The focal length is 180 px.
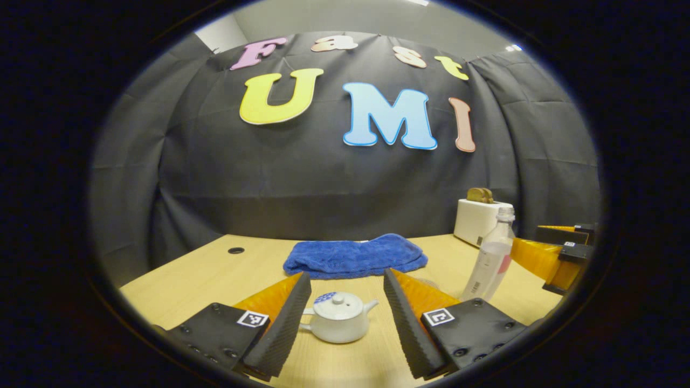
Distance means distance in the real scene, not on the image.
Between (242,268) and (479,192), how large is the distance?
0.764 m

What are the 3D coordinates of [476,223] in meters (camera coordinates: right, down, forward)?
(0.438, 0.092, 0.451)

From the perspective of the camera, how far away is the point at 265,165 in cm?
58.2

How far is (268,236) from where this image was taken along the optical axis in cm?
62.2

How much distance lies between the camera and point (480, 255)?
0.608ft

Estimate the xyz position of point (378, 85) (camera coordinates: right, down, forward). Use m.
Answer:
(0.145, -0.559, 0.588)

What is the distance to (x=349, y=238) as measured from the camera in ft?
2.094

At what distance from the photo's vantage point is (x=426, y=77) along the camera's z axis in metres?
0.588

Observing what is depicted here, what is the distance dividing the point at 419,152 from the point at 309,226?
538 millimetres

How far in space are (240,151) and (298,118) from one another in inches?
10.61

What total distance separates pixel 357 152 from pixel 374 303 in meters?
0.547

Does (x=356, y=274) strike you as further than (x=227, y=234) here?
No

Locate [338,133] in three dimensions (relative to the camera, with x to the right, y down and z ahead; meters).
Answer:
(-0.024, -0.277, 0.598)

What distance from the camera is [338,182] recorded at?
61.4 cm

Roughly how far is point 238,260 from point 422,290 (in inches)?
19.78

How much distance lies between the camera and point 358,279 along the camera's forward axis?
0.357 m

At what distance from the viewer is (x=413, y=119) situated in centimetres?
60.6

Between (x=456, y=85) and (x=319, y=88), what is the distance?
0.743 m

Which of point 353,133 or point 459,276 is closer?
point 459,276

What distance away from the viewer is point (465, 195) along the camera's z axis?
0.644 metres

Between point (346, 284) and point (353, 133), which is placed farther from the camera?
point (353, 133)
